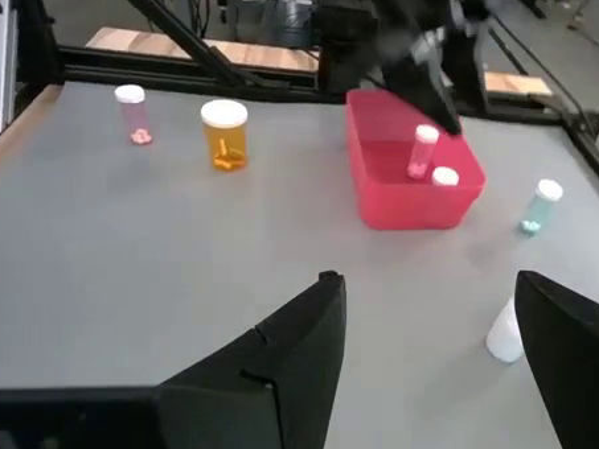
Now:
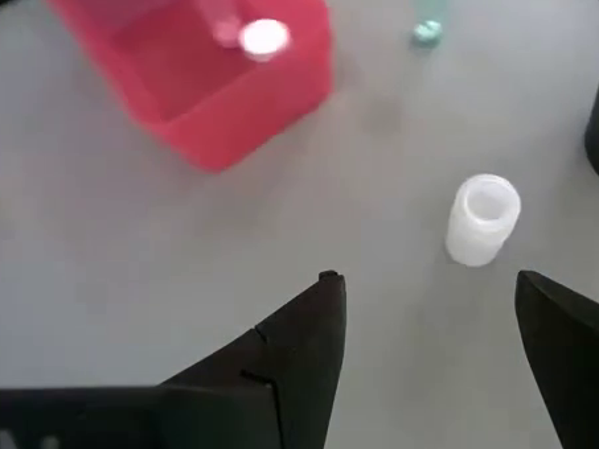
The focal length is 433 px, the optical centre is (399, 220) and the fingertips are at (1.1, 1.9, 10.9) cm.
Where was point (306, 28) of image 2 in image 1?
[468, 183]
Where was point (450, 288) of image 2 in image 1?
[479, 365]
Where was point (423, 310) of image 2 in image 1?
[454, 368]
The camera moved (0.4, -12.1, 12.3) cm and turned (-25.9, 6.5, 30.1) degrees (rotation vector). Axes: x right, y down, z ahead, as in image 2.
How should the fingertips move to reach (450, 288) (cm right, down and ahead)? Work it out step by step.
In image 1: (479, 365)
Lens distortion: small
Without the rotation = (479, 365) rotated by (25.9, -6.5, -30.1) degrees = (438, 127)
Shift in y = 127 - 288 = -161 px
Pixels from centre = 127 - 220 = -93 px
Depth = (focal length · move down - pixels from centre · move ahead) / shift = (433 · (-12.1) - (-93) · 12.3) / (-161) = (-5239.3 - (-1143.9)) / (-161) = -4095.4 / (-161) = 25.4 cm
Right of the camera = (x - centre x) · depth / focal length = (450 - 399) · 25.4 / 433 = 3.0 cm
Down from the camera = (y - centre y) · depth / focal length = (288 - 220) · 25.4 / 433 = 4.0 cm
Offset = (right, down, depth) - fingertips = (3.0, 4.0, 25.4) - (1.1, 1.9, 10.9) = (1.9, 2.1, 14.5) cm
Between the fingers? no
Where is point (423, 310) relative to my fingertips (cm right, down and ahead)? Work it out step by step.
In image 1: (454, 368)
Lens distortion: small
Without the rotation = (454, 368) rotated by (25.9, -6.5, -30.1) degrees = (419, 142)
Shift in y = 142 - 310 = -168 px
Pixels from centre = 142 - 220 = -78 px
Depth = (focal length · move down - pixels from centre · move ahead) / shift = (433 · (-12.1) - (-78) · 12.3) / (-168) = (-5239.3 - (-959.4)) / (-168) = -4279.9 / (-168) = 25.5 cm
Right of the camera = (x - centre x) · depth / focal length = (423 - 399) · 25.5 / 433 = 1.4 cm
Down from the camera = (y - centre y) · depth / focal length = (310 - 220) · 25.5 / 433 = 5.3 cm
Offset = (right, down, depth) - fingertips = (1.4, 5.3, 25.5) - (1.1, 1.9, 10.9) = (0.3, 3.4, 14.6) cm
Between the fingers? no
